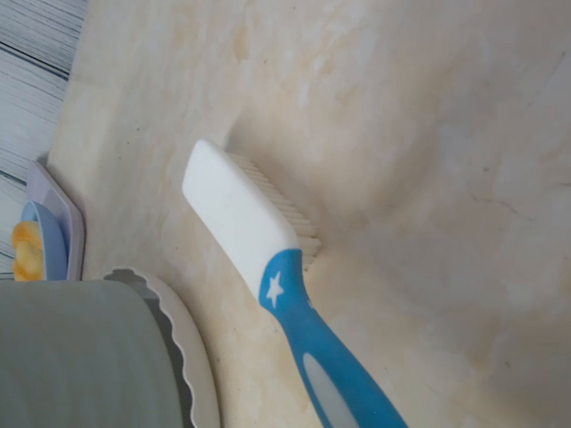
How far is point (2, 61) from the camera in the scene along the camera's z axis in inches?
17.64

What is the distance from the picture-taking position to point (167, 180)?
261mm

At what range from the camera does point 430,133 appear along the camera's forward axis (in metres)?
0.12

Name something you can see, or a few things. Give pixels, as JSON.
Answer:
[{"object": "scrub brush", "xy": [299, 301]}]

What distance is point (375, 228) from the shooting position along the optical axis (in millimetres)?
130

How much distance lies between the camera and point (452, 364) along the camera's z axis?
0.336 ft

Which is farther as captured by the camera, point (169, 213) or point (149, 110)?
point (149, 110)

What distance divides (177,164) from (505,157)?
0.699ft

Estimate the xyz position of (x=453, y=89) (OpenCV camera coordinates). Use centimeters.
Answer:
(5.9, -4.0, 11.3)

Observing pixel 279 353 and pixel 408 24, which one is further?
pixel 279 353

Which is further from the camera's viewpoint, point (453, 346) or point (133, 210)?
point (133, 210)

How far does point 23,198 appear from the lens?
0.60 metres

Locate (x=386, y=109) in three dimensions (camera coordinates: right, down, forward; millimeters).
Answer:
(41, -38, 131)

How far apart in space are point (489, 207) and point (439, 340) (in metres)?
0.05

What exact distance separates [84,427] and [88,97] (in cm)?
34.9

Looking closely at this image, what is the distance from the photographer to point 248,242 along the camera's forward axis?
140mm

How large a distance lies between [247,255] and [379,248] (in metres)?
0.06

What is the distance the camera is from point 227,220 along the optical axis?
0.499ft
